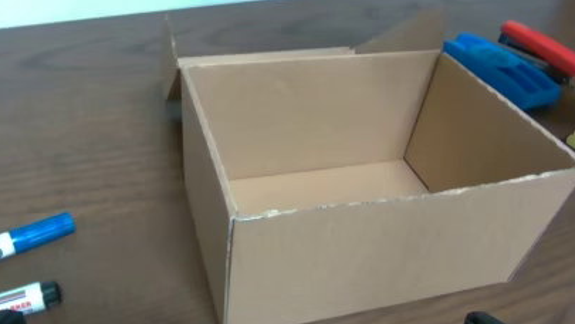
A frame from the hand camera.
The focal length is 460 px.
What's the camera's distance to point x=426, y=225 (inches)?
It's roughly 9.3 in from the lens.

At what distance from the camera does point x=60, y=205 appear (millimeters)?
Maybe 312 mm.

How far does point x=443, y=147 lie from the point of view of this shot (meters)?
It's about 0.362 m away.

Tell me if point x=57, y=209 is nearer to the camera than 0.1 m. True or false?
false

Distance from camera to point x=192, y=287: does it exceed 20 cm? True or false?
true

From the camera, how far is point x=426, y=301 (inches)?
Approximately 11.5 in.

